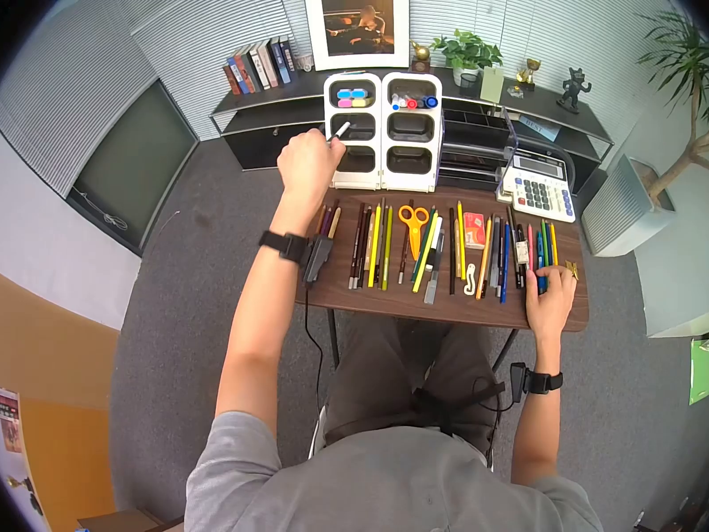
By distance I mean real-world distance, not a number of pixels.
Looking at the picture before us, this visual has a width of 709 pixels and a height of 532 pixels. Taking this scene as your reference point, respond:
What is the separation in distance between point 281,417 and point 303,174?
1066 mm

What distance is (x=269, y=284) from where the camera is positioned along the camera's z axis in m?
0.328

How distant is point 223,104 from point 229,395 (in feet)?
4.994

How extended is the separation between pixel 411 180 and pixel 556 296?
337 mm

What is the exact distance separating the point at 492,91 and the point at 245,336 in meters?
1.278

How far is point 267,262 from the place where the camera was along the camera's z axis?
33.4 centimetres

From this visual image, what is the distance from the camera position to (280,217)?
1.135 feet

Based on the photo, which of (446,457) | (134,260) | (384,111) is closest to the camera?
(446,457)

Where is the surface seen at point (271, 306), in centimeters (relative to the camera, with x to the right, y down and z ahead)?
(-10.3, 5.0, 32.6)

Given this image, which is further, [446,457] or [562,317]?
[562,317]

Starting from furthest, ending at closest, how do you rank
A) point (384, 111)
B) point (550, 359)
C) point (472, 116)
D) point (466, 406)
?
point (472, 116)
point (466, 406)
point (384, 111)
point (550, 359)

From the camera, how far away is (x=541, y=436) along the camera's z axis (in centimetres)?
28.2

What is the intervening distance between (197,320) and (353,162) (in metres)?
1.206

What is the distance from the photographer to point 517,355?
99.3 cm

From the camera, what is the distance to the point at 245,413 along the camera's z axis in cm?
23.8

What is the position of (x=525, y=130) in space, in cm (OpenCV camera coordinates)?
(89.3, -74.1, 110.1)

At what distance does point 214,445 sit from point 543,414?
0.453m

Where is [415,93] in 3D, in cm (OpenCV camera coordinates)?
(12.2, -36.5, 47.8)

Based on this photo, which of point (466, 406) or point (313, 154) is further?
point (466, 406)

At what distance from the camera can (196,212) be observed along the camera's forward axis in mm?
1586

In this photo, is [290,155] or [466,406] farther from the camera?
[466,406]

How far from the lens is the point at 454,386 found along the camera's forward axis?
512 mm

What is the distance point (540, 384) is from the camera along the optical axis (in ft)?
1.091
